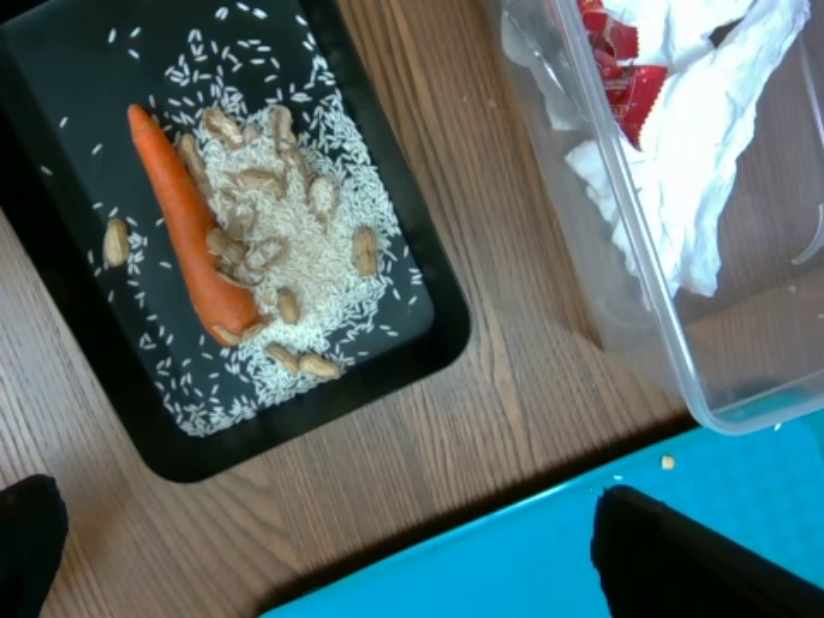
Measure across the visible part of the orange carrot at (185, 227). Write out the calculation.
Physical span: about 13.3 cm
Edges: (129, 113), (239, 334)
Span in the image = sqrt((239 - 129)^2 + (334 - 113)^2) = 247 px
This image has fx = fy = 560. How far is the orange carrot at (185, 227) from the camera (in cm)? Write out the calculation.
Depth = focal length * physical span / span in the image = 560 * 13.3 / 247 = 30.2 cm
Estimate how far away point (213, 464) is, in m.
0.33
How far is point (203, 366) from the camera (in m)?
0.33
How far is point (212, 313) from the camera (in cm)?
30.4
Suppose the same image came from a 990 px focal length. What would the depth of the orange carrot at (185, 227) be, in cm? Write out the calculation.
Depth = focal length * physical span / span in the image = 990 * 13.3 / 247 = 53.3 cm
